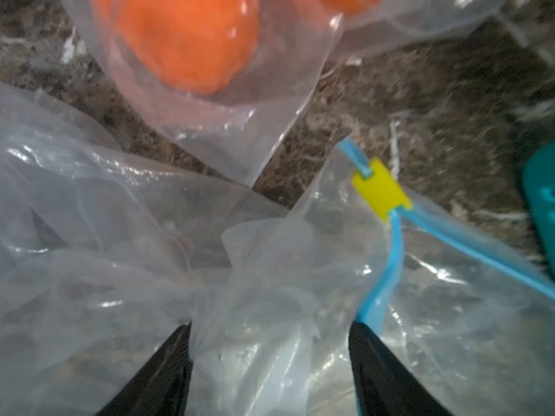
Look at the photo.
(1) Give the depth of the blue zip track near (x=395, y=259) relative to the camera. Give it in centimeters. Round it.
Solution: About 13 cm
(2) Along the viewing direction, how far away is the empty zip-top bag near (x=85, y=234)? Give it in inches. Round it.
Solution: About 5 in
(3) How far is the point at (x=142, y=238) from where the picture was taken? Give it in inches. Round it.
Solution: About 5 in
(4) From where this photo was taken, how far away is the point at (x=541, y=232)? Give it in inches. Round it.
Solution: About 5 in
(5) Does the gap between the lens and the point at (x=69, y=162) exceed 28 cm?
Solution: No
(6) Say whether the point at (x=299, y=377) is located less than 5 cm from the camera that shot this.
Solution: No
